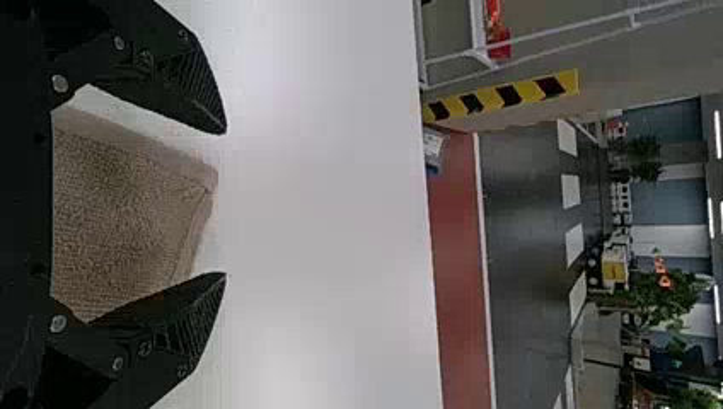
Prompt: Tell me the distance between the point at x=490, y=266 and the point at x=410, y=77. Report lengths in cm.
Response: ~286.7 centimetres

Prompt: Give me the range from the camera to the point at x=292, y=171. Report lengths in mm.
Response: ~272 millimetres

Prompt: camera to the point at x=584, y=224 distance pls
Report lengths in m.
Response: ~7.428 metres

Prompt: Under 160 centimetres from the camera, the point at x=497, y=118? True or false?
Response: false

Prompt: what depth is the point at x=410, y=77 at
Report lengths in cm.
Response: ~40.4 centimetres

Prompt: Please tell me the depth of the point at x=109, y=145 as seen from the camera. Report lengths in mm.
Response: ~184 millimetres

